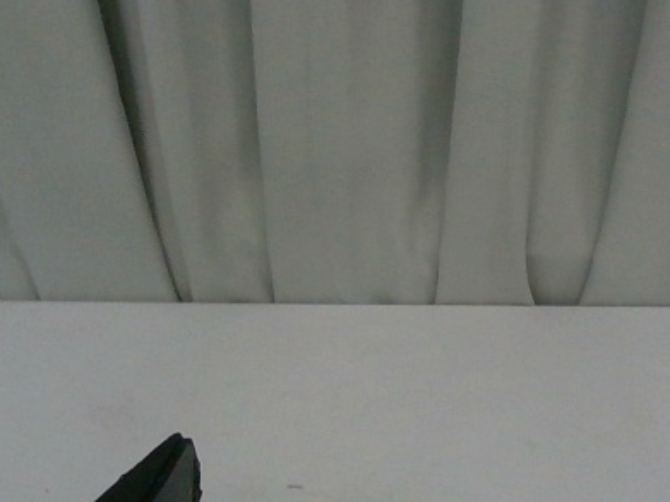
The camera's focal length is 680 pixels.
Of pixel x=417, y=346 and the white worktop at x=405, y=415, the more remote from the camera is pixel x=417, y=346.
